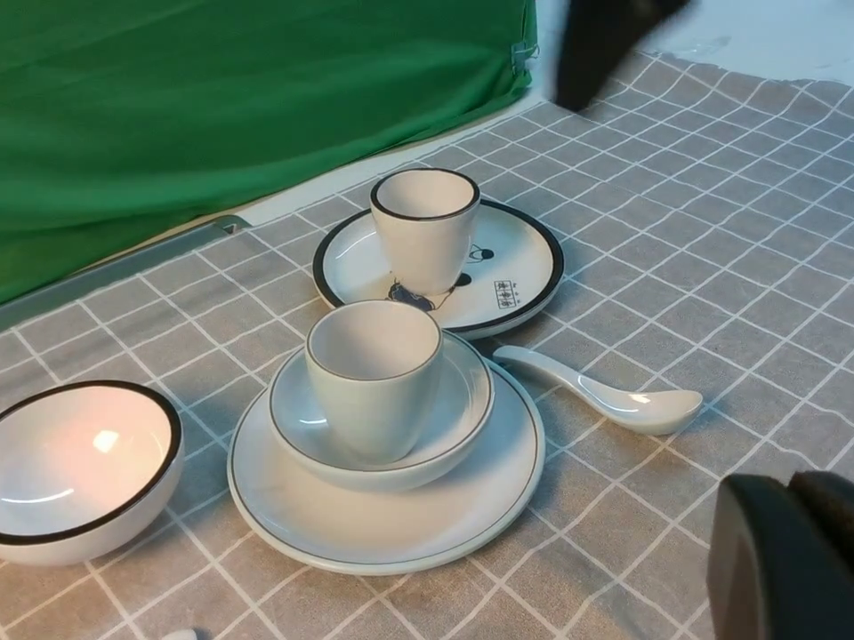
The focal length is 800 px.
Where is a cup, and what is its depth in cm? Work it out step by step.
Location: (424, 198)
Endpoints: (408, 290), (430, 168)
Span in the image = √((430 - 408)² + (290 - 168)²) = 124 px
Real span ≈ 9.1 cm
Depth = focal length · real span / span in the image = 800 · 9.1 / 124 = 58.7 cm
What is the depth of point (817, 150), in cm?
80.2
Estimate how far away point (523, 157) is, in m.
0.79
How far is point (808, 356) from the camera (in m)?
0.56
